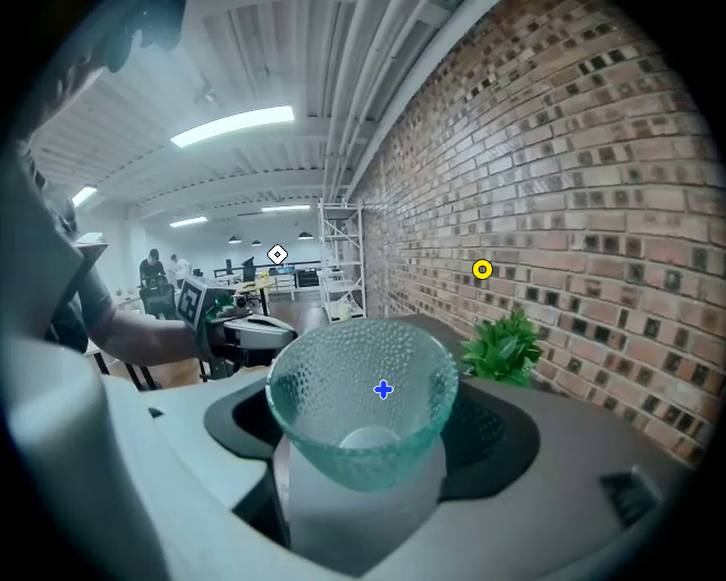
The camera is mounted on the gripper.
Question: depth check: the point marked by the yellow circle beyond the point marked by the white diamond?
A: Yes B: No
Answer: B

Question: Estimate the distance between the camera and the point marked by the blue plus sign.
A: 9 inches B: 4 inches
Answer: B

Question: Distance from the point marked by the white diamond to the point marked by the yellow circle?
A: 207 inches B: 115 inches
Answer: A

